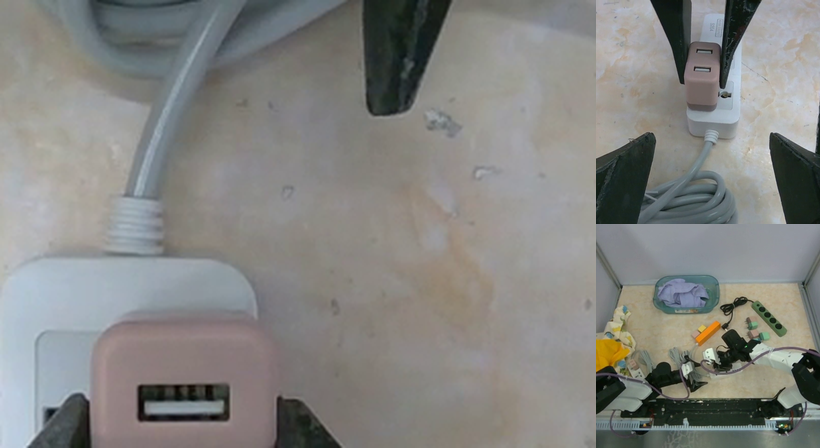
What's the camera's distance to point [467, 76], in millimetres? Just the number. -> 213
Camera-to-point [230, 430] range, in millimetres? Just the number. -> 117
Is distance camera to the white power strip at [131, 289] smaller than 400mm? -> yes
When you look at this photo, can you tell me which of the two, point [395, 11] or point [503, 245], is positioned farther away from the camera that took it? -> point [503, 245]
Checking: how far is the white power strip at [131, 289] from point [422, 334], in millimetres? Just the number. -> 78
